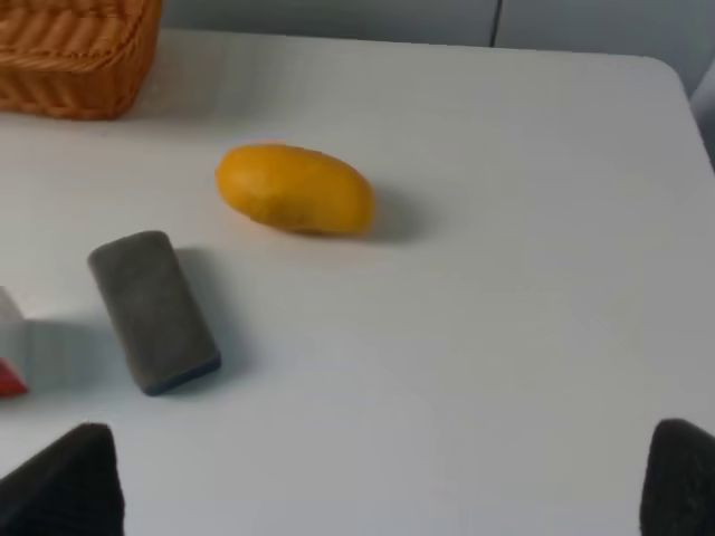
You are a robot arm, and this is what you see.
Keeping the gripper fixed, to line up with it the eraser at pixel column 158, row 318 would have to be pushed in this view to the right.
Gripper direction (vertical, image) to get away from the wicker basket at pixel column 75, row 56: down.
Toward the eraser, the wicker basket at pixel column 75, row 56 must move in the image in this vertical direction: down.
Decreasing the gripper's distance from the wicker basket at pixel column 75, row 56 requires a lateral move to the left.
